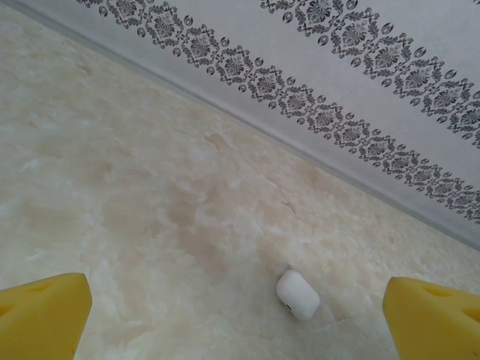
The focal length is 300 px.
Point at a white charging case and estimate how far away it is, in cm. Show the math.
Location: (295, 292)
Opposite edges: (282, 277), (314, 314)
Size in the image = √((314 - 282)² + (314 - 277)²) = 49 px
Physical size ≈ 6.0 cm
Depth = focal length × physical size / size in the image = 300 × 6.0 / 49 = 36.7 cm
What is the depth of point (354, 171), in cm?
59.2
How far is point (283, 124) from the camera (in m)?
0.540
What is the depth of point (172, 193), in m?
0.388
